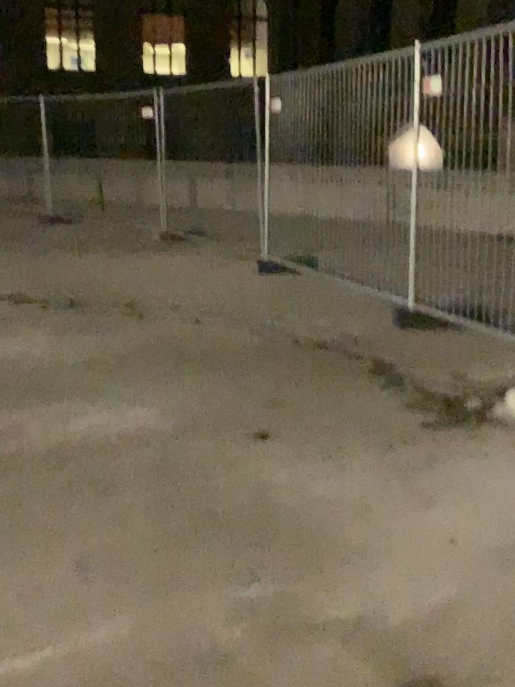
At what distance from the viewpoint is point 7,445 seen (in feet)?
15.0

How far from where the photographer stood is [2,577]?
3.15 meters

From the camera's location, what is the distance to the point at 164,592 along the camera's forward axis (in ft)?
9.94

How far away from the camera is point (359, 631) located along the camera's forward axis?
2.77 m

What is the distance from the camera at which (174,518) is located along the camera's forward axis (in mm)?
3618

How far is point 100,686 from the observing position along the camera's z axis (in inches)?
98.9

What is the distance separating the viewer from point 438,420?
16.2 feet

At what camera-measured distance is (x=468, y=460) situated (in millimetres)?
4279

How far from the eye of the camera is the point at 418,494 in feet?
12.6
